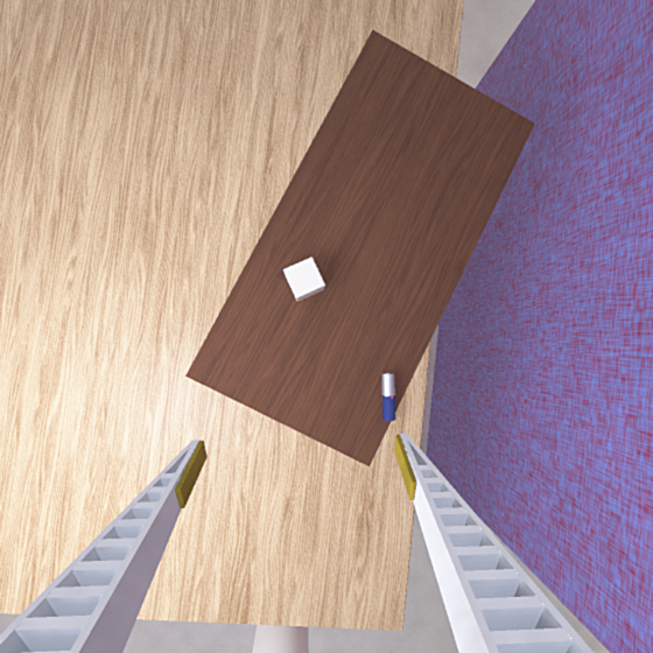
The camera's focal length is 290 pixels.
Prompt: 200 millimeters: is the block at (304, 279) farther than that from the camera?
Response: Yes

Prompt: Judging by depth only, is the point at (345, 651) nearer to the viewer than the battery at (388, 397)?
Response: No

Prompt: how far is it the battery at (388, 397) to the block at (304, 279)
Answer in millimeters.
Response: 199

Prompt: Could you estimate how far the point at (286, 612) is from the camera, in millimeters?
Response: 407

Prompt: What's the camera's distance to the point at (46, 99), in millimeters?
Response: 408

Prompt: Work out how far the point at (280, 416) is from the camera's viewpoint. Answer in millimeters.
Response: 416

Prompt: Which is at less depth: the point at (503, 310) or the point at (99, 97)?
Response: point at (99, 97)

